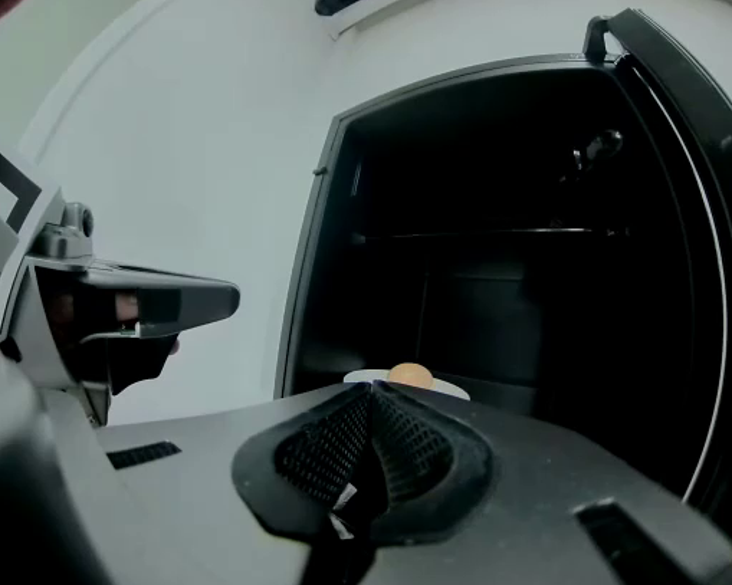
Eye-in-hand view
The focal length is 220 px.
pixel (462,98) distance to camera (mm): 209
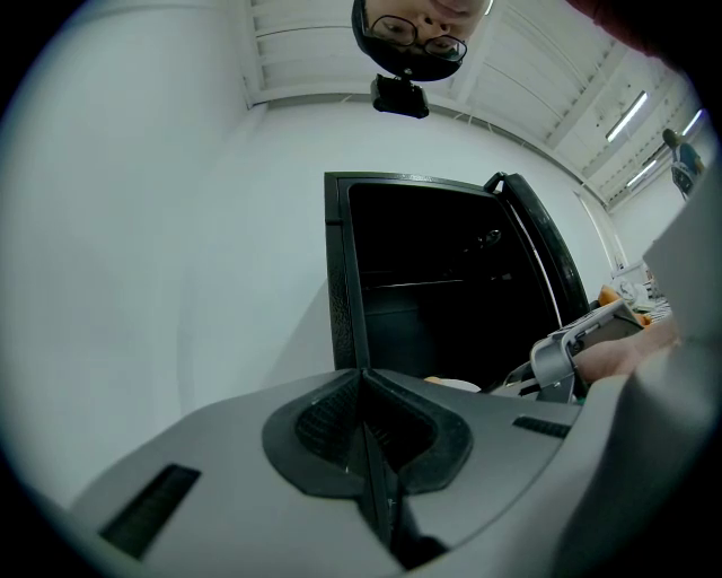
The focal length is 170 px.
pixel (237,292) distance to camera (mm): 543
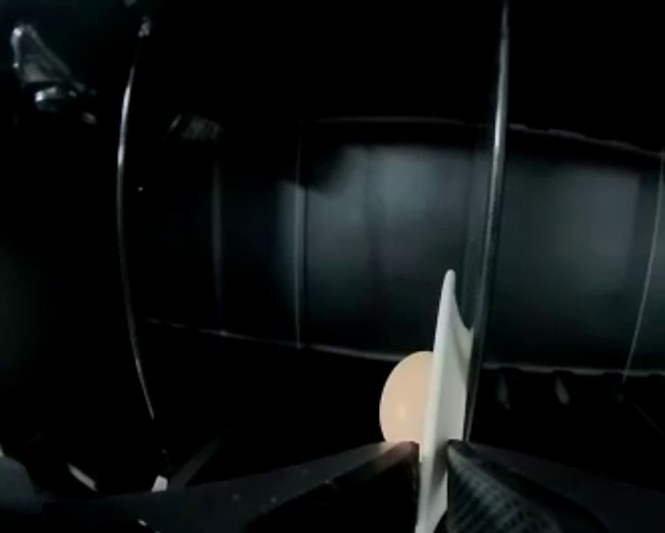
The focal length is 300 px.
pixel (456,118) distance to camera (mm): 307
